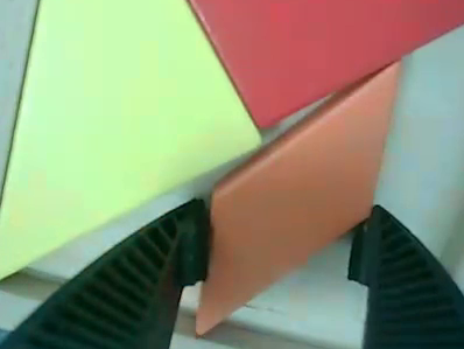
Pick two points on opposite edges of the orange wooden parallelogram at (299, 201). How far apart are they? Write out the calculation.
Physical size ≈ 2.6 cm
Endpoints: (262, 150), (330, 242)
Apparent size = √((330 − 262)² + (242 − 150)²) = 114 px
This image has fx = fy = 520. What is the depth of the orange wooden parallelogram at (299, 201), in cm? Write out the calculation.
Depth = focal length × physical size / apparent size = 520 × 2.6 / 114 = 11.9 cm
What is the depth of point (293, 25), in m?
0.108
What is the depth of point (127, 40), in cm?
10.9
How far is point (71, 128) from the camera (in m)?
0.114
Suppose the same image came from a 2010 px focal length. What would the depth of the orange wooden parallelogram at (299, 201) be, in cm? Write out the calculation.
Depth = focal length × physical size / apparent size = 2010 × 2.6 / 114 = 45.8 cm
